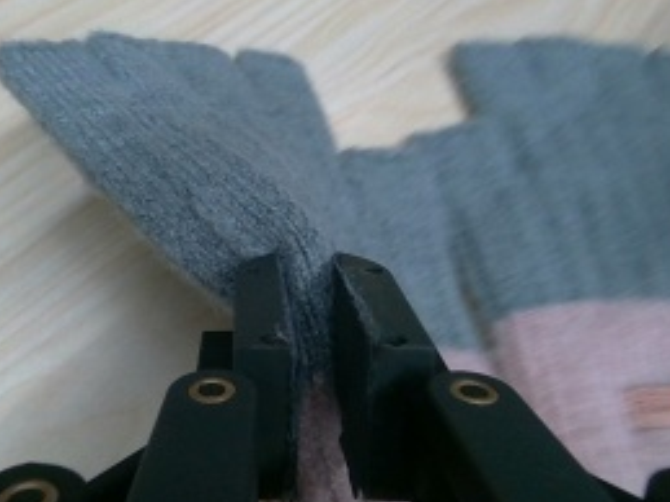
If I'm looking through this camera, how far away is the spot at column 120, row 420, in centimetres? about 13.4 cm
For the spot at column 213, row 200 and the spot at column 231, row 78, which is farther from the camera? the spot at column 231, row 78
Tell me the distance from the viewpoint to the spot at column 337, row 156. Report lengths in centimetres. about 17.8 cm
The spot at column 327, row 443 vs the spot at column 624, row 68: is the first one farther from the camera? no
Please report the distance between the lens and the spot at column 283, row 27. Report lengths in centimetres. about 19.7 cm
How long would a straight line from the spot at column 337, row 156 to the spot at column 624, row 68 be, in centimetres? about 12.0 cm
